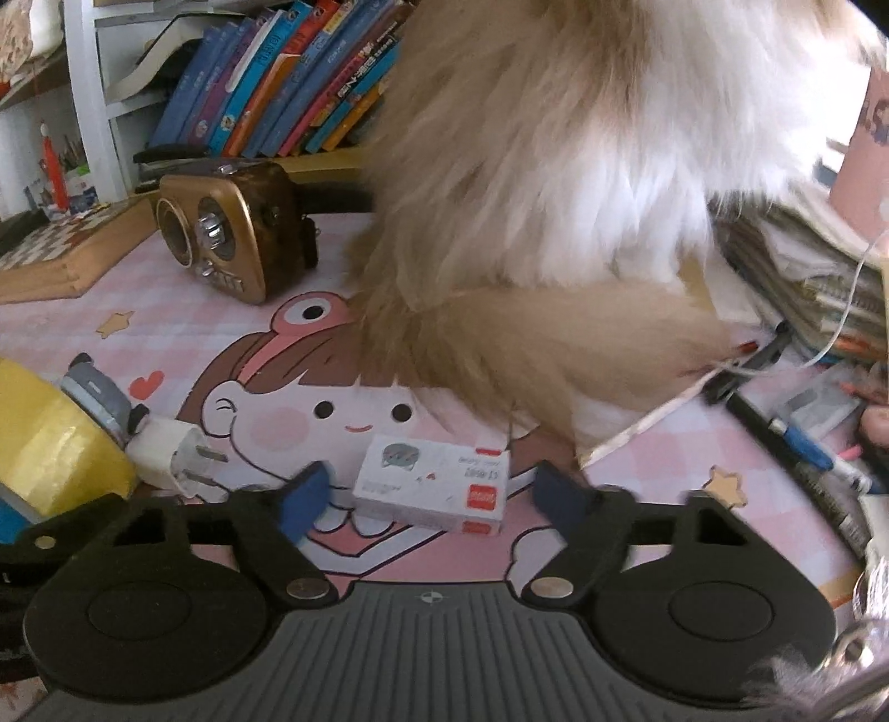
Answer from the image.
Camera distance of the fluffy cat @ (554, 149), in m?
Roughly 0.158 meters from the viewpoint.

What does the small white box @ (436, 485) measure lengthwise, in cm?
I'd put the small white box @ (436, 485) at 5.4 centimeters.

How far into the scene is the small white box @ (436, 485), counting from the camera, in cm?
Maybe 14.7 centimeters.

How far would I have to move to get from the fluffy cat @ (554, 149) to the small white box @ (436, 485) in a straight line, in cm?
Straight line: 14.8 centimeters.

